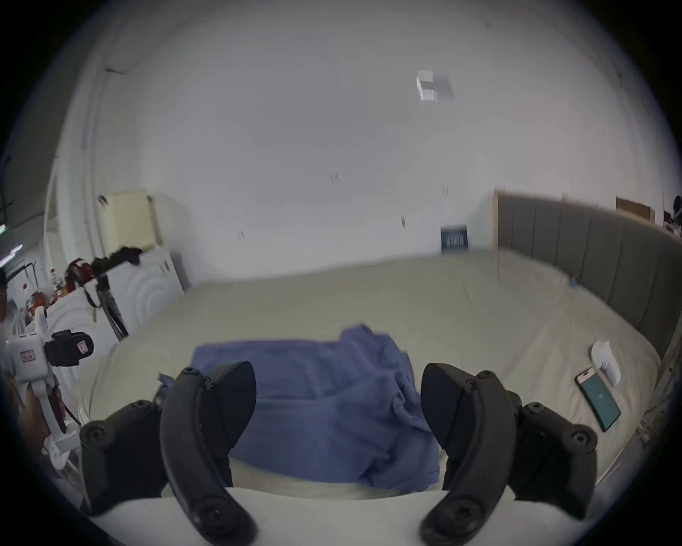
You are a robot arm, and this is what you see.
In terms of distance to the camera, which is greater: the shirt at pixel <324, 399> or point <378, 289>?
Answer:
point <378, 289>
How far is the shirt at pixel <324, 399> from point <309, 350> (centimeters)? Round it.
Answer:
about 15 cm
Compare the depth of point <394, 224> and point <348, 356>; which is closer to the camera?
Answer:
point <348, 356>
In this picture, how far from the camera is point <221, 298> (centimeters)? Round it.
Answer:
about 89 cm
What's nearer the camera in this picture, point <282, 193> or point <309, 350>?
Answer:
point <309, 350>
Where along the depth axis is point <498, 175>, counting from the camera (centimeters)? Round it.
Answer:
about 89 cm
Please compute the straight-line distance between point <498, 175> and point <394, 224>. Use centimeters. Round it.
Answer:
about 77 cm
I'm wondering how far point <378, 289> is from point <348, 356>. Use centimeters. Round it.
Answer:
about 39 cm
